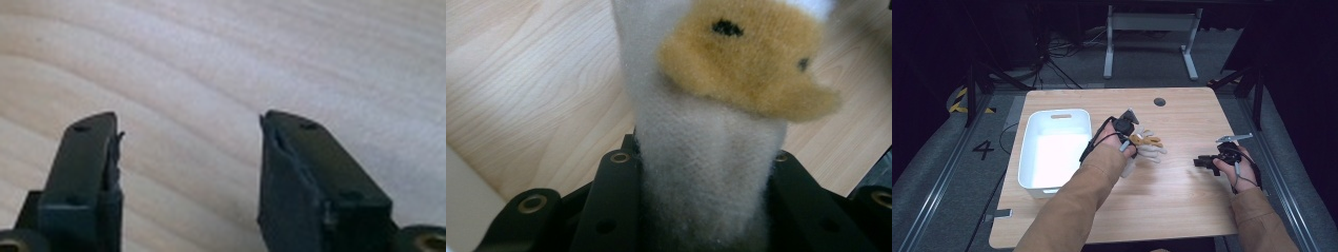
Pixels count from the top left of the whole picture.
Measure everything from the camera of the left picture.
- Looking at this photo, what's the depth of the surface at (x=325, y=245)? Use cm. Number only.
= 7.2
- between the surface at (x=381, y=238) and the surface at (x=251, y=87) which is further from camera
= surface at (x=251, y=87)
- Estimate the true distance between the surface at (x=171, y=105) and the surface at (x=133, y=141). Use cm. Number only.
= 1.3
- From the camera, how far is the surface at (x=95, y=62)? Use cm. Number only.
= 15.1
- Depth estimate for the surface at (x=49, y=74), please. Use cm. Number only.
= 15.2
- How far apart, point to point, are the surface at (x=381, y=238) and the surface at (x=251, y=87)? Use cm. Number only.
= 7.4
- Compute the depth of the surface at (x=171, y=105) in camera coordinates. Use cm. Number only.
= 14.3
